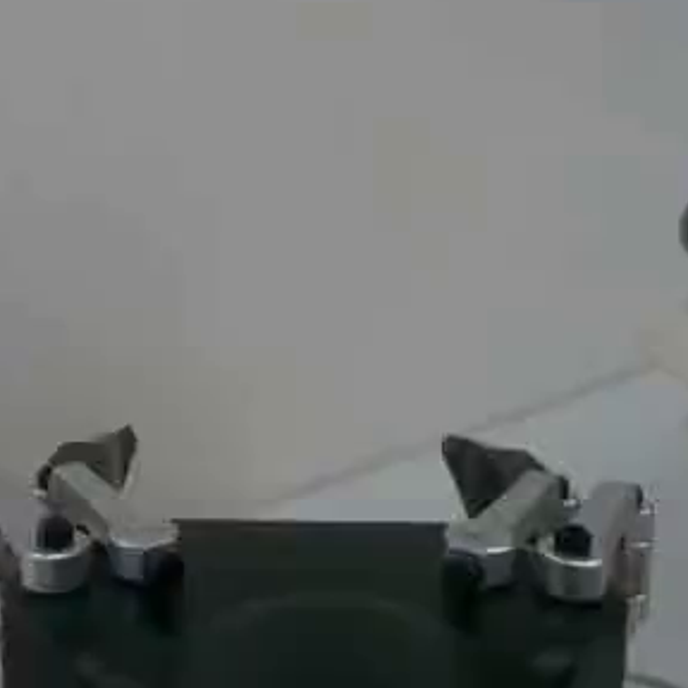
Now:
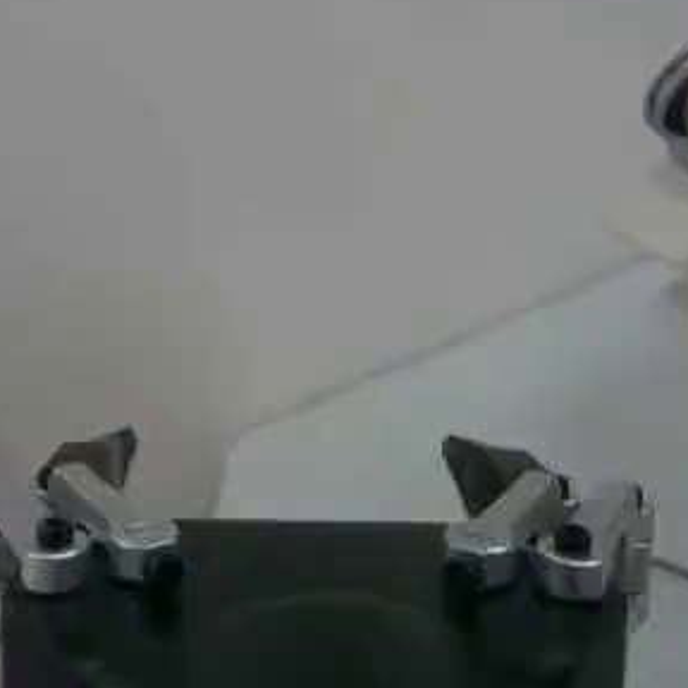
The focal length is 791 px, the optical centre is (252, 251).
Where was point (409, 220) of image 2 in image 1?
[437, 309]
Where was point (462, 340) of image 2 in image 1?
[484, 431]
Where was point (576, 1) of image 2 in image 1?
[613, 105]
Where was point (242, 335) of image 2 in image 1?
[263, 411]
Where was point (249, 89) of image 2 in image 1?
[285, 171]
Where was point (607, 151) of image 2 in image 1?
[639, 252]
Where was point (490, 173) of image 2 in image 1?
[520, 267]
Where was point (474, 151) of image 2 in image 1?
[505, 244]
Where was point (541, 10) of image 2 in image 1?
[577, 112]
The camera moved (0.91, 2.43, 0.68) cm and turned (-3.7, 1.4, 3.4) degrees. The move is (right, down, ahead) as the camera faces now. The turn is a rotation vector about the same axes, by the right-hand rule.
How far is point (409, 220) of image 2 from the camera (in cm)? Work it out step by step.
Match in image 1: (437, 309)
Lens distortion: small
With the camera's turn undone = (437, 309) rotated by (3.7, -1.4, -3.4) degrees = (418, 247)
Disparity in y = 247 - 220 = 27 px
Pixels from centre = 247 - 251 = -4 px
Depth = (focal length * move down - pixels from centre * move ahead) / disparity = (791 * 2.43 - (-4) * 0.68) / 27 = (1922.13 - (-2.72)) / 27 = 1924.85 / 27 = 71.3 cm
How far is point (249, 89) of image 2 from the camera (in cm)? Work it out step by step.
Match in image 1: (285, 171)
Lens distortion: small
With the camera's turn undone = (285, 171) rotated by (3.7, -1.4, -3.4) degrees = (259, 118)
Disparity in y = 118 - 89 = 29 px
Pixels from centre = 118 - 251 = -133 px
Depth = (focal length * move down - pixels from centre * move ahead) / disparity = (791 * 2.43 - (-133) * 0.68) / 29 = (1922.13 - (-90.44)) / 29 = 2012.57 / 29 = 69.4 cm
